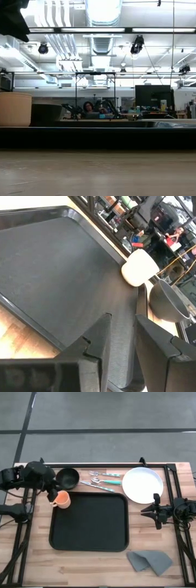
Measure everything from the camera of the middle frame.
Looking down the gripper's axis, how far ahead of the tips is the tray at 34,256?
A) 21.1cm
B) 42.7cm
A

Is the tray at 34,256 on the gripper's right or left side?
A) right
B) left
B

